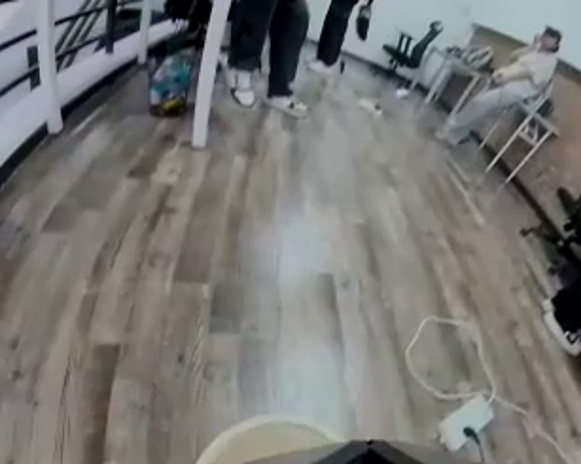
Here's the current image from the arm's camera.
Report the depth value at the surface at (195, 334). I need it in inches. I'd say 27.6 inches.
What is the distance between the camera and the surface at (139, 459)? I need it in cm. About 46.2 centimetres.
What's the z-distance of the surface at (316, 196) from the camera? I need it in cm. Maybe 127.1 centimetres.
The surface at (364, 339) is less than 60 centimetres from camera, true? no
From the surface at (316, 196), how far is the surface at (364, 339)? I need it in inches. About 27.1 inches, straight-line.
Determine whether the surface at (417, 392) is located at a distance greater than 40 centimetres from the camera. yes
